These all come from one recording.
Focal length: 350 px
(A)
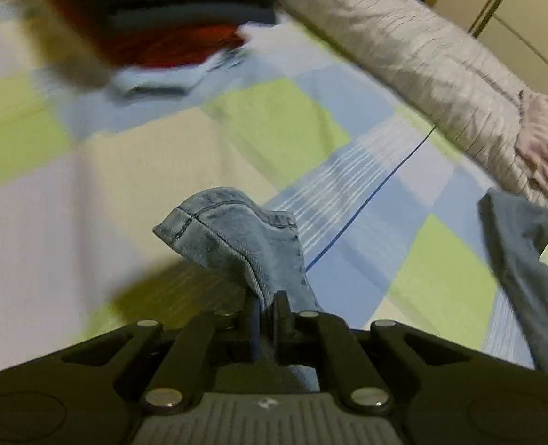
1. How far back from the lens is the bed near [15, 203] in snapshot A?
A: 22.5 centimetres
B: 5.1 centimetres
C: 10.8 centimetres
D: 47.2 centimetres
A
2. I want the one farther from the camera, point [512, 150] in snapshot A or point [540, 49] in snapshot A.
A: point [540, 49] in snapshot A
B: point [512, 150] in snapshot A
A
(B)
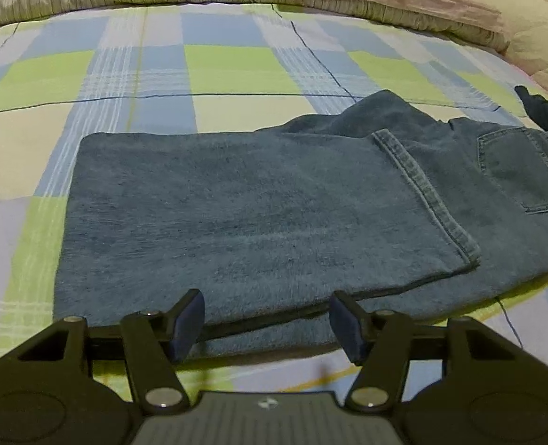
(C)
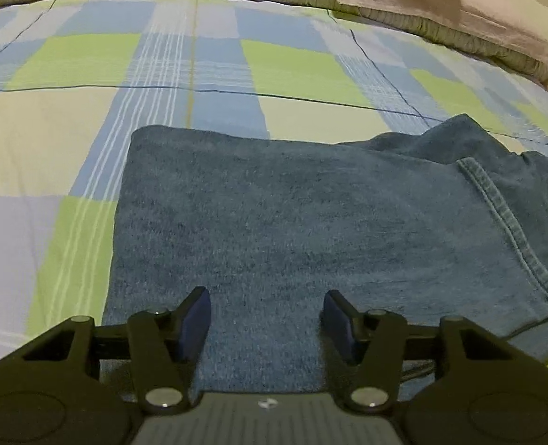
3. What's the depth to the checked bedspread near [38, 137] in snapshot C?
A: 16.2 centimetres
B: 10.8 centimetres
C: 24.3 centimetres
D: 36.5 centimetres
C
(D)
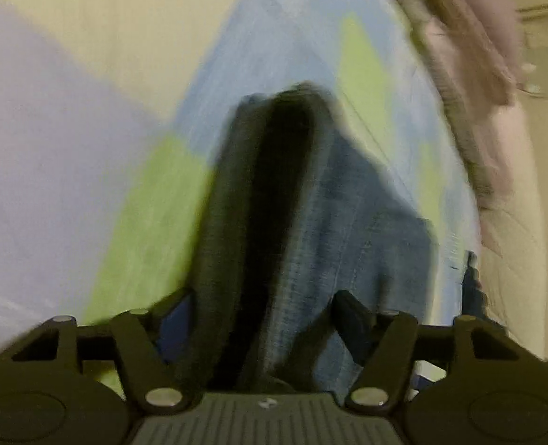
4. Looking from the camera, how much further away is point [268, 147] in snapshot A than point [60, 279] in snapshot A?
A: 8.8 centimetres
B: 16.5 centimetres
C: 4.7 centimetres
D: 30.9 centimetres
B
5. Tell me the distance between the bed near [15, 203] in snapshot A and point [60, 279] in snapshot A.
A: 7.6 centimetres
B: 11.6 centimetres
A
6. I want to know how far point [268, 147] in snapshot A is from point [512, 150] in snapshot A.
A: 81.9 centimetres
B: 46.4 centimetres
B
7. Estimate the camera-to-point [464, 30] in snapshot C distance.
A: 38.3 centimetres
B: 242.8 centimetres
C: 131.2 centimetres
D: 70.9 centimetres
D
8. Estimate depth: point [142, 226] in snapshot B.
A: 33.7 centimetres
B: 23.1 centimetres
B
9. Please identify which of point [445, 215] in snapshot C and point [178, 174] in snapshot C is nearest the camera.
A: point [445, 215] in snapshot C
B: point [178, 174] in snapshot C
B
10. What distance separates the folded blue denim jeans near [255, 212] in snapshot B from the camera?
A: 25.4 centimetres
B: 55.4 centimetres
A
